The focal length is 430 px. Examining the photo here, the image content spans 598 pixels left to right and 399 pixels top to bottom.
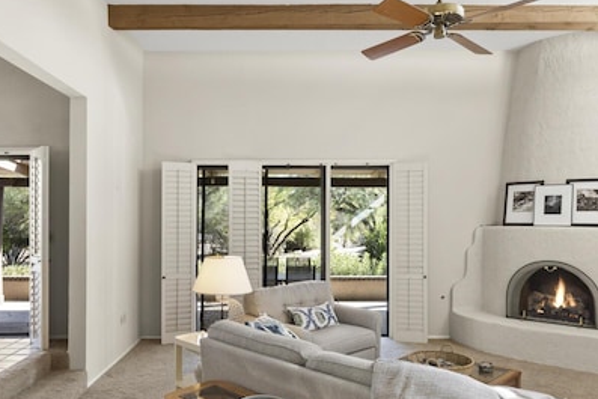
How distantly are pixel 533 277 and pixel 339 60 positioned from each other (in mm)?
3579

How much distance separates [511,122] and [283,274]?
349 centimetres

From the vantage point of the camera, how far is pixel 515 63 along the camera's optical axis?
5865 millimetres

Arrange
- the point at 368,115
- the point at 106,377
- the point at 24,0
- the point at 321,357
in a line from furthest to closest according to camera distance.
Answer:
the point at 368,115 > the point at 106,377 > the point at 24,0 > the point at 321,357

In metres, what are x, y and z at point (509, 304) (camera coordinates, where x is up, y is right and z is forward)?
(-1.28, 2.51, 5.29)

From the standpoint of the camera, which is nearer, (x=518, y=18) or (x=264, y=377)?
(x=264, y=377)

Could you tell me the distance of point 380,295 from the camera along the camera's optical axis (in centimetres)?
591

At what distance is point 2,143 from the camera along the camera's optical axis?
15.0 ft

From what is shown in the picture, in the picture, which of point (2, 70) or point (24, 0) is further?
point (2, 70)

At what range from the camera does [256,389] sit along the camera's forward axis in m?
2.31

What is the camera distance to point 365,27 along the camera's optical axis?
462 centimetres

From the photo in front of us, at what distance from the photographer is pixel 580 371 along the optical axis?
4483 millimetres

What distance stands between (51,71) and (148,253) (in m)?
2.83

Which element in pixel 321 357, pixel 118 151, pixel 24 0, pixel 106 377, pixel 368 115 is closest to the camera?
pixel 321 357

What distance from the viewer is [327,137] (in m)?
5.78

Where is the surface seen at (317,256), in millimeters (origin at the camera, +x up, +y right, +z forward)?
(-763, 220, 5648)

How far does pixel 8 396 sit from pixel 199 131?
143 inches

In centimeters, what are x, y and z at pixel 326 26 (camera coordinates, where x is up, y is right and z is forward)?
(175, 26, 455)

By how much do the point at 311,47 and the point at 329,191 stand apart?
1.82 meters

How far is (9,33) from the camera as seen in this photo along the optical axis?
8.86 ft

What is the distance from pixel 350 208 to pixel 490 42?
2.63m

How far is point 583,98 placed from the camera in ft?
17.1

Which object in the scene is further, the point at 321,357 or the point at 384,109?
the point at 384,109
